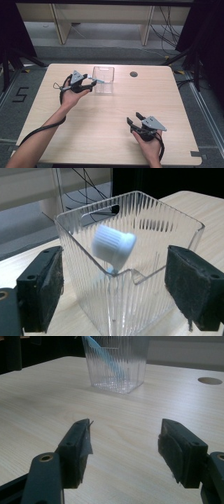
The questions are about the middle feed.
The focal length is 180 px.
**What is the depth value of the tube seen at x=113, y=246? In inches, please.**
2.8 in

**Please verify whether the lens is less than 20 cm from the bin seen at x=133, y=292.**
yep

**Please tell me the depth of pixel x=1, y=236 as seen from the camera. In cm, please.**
165.1 cm

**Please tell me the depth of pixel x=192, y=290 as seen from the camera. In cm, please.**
8.1 cm

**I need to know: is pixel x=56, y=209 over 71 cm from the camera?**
yep

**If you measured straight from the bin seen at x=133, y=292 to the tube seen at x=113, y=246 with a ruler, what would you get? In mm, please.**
75 mm

